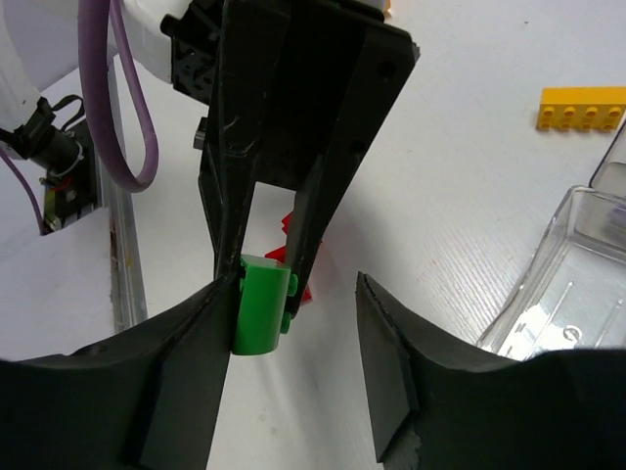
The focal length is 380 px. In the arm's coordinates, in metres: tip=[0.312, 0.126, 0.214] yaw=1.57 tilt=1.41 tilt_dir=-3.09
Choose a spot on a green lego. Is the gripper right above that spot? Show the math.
Green lego: at (268, 283)
Spot straight below the gripper: (297, 283)
Gap right in the image ≈ -0.005 m
Gap up in the image ≈ -0.005 m
Image right, in the arm's axes = (cos(yaw), sin(yaw)) = (cos(1.57), sin(1.57)) = (0.001, 1.000)
Image up, in the arm's axes = (-sin(yaw), cos(yaw)) = (-1.000, 0.001)
Move = gap right × image right + gap up × image up = -0.005 × (0.001, 1.000) + (-0.005) × (-1.000, 0.001) = (0.005, -0.005) m
New position = tip + move = (0.312, 0.126) + (0.005, -0.005) = (0.317, 0.121) m
Length of the move = √(0.005² + (-0.005)²) = 0.007 m
Lined up (within 0.02 m)? 0.007 < 0.02, so yes
